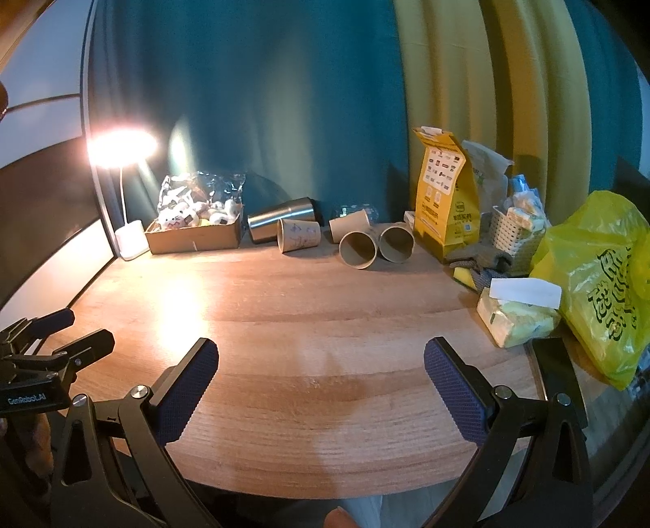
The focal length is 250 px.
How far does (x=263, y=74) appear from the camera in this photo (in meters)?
0.44

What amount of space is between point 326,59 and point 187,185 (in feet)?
1.49

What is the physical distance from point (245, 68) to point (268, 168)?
274mm

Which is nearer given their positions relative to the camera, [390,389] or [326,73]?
[390,389]

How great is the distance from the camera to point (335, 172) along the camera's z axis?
1.923 feet

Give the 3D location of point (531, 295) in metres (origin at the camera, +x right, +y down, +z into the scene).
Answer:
(0.291, 0.039, 0.257)

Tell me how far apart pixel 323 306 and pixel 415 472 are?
0.903 feet

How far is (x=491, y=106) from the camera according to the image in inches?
17.08

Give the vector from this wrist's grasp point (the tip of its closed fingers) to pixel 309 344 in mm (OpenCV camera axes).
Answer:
(-17, 68, 197)

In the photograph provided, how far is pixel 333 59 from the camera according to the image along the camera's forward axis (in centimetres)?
42.8

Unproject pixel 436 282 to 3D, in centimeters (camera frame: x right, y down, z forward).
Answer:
(20.7, 2.8, 42.0)

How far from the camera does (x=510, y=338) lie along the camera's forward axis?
259mm

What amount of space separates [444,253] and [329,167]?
33.6 centimetres

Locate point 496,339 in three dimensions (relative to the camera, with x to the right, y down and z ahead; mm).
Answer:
(247, 102, 281)

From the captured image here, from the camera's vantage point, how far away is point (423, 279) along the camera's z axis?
43.0cm

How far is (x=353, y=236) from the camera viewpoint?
46.8 centimetres

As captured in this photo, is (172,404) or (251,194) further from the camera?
(251,194)

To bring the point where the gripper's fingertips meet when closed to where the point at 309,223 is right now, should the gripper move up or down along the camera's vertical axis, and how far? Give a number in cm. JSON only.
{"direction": "up", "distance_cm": 12.8}

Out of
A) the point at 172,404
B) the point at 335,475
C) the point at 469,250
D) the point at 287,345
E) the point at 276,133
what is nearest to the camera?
the point at 172,404

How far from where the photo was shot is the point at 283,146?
55.9cm

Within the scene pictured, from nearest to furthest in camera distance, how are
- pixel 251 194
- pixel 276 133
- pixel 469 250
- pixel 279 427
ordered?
pixel 279 427
pixel 469 250
pixel 276 133
pixel 251 194

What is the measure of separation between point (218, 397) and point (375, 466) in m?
0.19

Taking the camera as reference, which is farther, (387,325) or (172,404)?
(387,325)

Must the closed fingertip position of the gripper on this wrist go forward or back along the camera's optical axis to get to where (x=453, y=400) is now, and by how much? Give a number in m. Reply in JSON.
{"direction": "back", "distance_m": 0.052}

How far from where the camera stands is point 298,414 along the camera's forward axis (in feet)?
0.78

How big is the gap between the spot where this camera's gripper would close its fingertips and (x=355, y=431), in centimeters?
16.3
